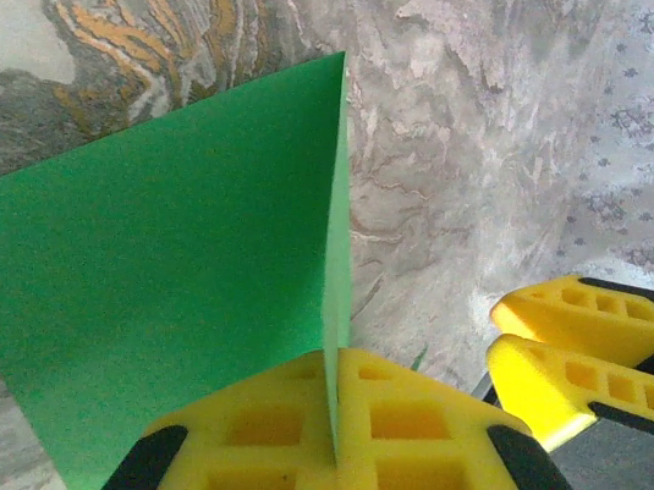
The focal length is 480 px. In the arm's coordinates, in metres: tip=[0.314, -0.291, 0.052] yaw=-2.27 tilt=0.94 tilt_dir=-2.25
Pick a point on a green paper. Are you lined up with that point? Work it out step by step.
Green paper: pixel (146, 269)
Where the gripper would land if lowered straight down: (224, 317)
Gap right in the picture ≈ -0.015 m
Gap up in the picture ≈ 0.021 m
Picture right, in the arm's axes = (cos(yaw), sin(yaw)) = (cos(-2.27), sin(-2.27)) = (-0.644, -0.765)
Picture up, in the arm's axes = (-sin(yaw), cos(yaw)) = (0.765, -0.644)
Move = gap right * picture right + gap up * picture up = -0.015 * (-0.644, -0.765) + 0.021 * (0.765, -0.644) = (0.026, -0.002) m
Goal = tip + move = (0.314, -0.291) + (0.026, -0.002) = (0.340, -0.293) m
Distance to move = sqrt(0.026^2 + (-0.002)^2) = 0.026 m
Lined up (within 0.02 m)? 0.026 >= 0.02, so no
